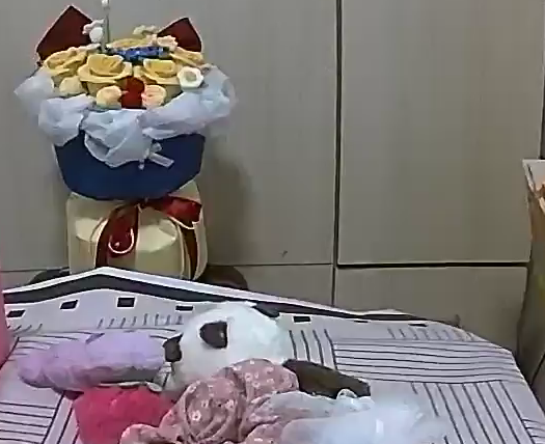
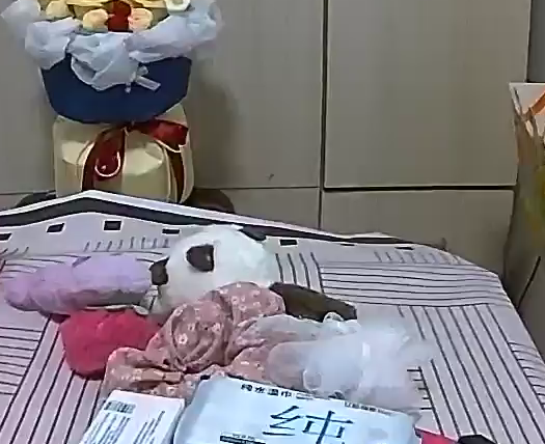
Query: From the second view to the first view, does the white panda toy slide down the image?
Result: Yes
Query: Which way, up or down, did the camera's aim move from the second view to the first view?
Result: Up
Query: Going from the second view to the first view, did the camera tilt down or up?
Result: Up
